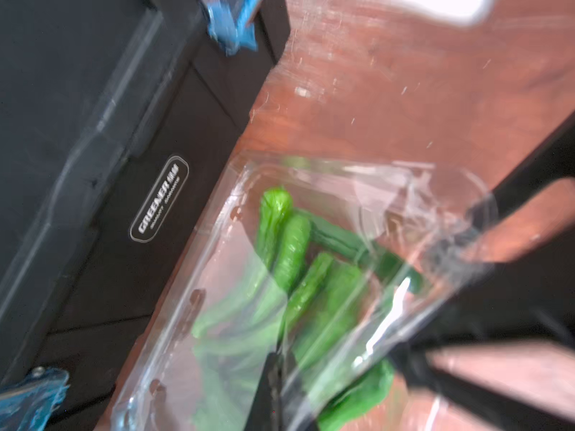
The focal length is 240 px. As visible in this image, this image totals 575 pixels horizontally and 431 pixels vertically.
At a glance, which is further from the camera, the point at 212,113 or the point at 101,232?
the point at 212,113

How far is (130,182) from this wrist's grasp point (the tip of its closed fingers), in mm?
118

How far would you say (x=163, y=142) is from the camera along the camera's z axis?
14.3 cm

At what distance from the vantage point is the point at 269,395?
0.069 meters

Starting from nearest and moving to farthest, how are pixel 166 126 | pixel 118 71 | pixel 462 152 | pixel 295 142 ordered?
pixel 118 71 < pixel 166 126 < pixel 462 152 < pixel 295 142

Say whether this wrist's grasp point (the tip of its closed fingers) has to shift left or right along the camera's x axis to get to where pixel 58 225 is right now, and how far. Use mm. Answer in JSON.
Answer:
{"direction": "left", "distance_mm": 104}

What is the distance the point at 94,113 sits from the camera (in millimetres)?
110

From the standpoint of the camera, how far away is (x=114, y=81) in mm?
112

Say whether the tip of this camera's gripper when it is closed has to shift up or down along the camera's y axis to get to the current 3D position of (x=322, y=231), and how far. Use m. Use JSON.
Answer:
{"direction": "up", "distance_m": 0.042}

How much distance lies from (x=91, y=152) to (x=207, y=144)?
0.252ft

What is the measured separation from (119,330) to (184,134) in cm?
14.2

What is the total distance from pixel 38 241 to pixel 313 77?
217 mm

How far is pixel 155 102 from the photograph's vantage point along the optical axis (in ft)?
0.401

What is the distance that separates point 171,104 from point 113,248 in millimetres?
86

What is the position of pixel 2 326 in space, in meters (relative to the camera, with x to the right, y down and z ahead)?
(-0.127, 0.046, 0.104)

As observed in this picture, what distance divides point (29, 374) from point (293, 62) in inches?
10.81

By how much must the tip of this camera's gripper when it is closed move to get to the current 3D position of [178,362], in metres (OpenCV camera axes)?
(-0.086, 0.059, 0.098)

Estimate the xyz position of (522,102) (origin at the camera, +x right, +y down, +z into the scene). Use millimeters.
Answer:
(158, -71, 167)

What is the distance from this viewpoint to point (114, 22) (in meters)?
0.105

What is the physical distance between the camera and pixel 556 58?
0.549ft

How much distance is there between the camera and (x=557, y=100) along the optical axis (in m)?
0.162

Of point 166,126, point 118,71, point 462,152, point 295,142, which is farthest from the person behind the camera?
point 295,142

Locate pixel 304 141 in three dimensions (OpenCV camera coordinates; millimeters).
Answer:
(15, -59, 207)

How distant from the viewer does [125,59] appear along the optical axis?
0.368 feet

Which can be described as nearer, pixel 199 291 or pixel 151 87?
pixel 151 87

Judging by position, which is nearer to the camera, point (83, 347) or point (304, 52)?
point (83, 347)

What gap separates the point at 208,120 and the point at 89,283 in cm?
11.9
